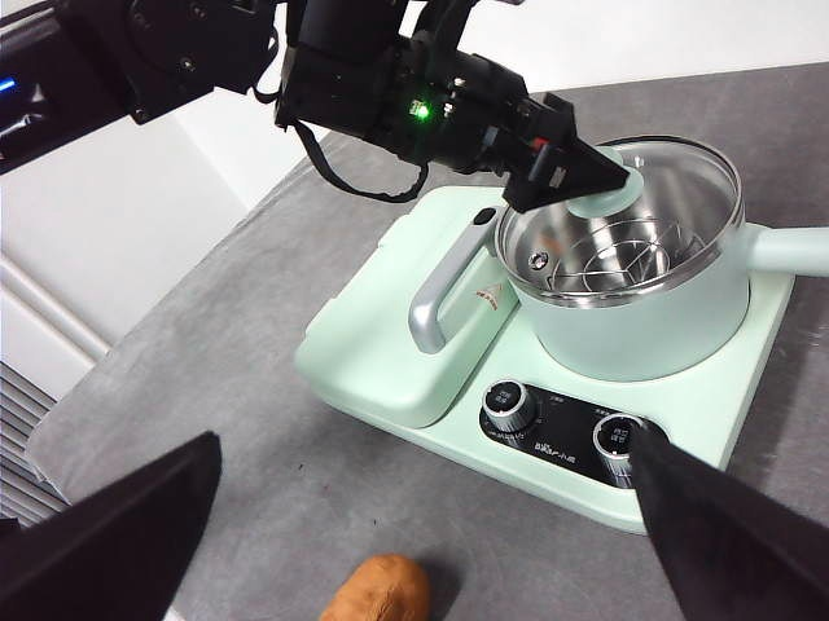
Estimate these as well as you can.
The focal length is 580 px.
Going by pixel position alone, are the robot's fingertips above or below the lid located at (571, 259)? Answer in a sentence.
In the picture, the robot's fingertips are below the lid located at (571, 259).

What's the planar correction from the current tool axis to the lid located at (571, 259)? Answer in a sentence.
Move 10.0 cm to the right and 4.0 cm down.

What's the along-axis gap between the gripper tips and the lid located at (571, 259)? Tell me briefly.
Looks like 27.8 cm.

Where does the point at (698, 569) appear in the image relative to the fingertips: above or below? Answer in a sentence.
In the image, the point at (698, 569) is below the fingertips.

